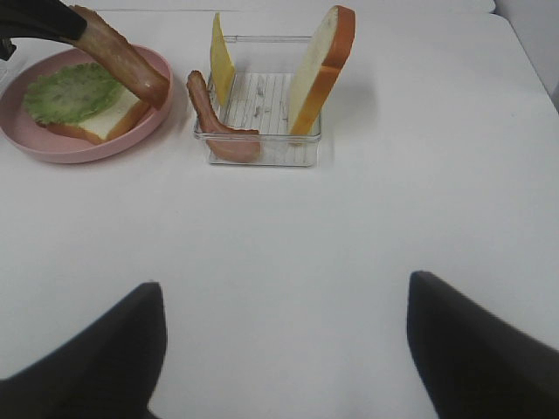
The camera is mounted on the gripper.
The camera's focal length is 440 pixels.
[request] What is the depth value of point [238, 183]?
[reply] 18.3 inches, roughly.
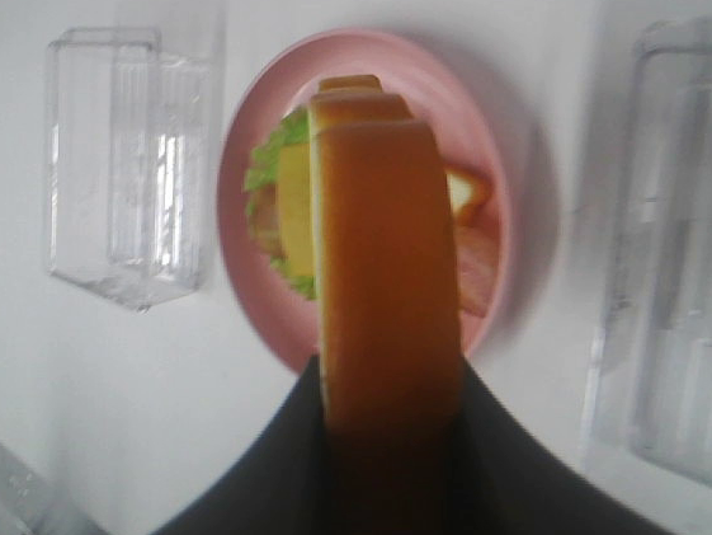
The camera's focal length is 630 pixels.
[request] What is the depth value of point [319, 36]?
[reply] 13.5 inches, roughly.
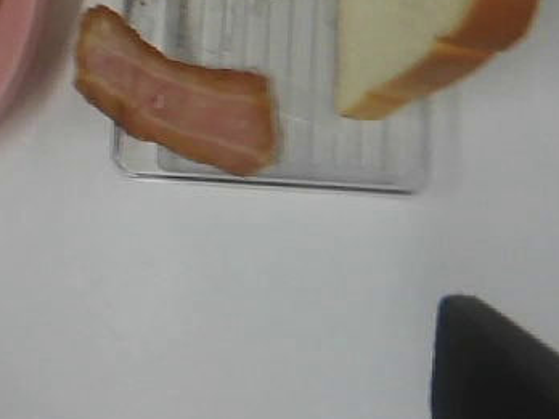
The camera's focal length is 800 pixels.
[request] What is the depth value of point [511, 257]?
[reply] 14.5 inches, roughly.
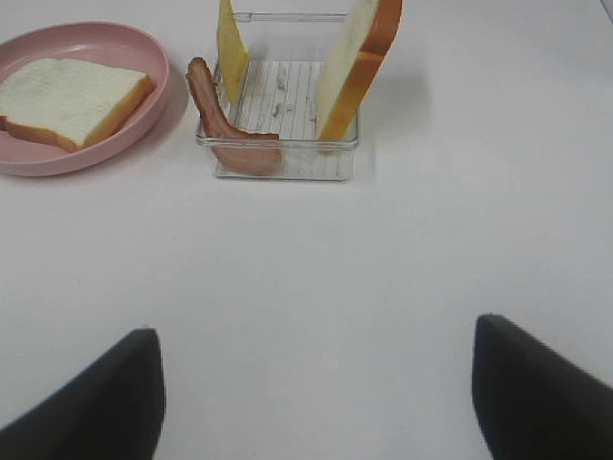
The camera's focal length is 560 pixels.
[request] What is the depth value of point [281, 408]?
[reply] 14.0 inches, roughly.
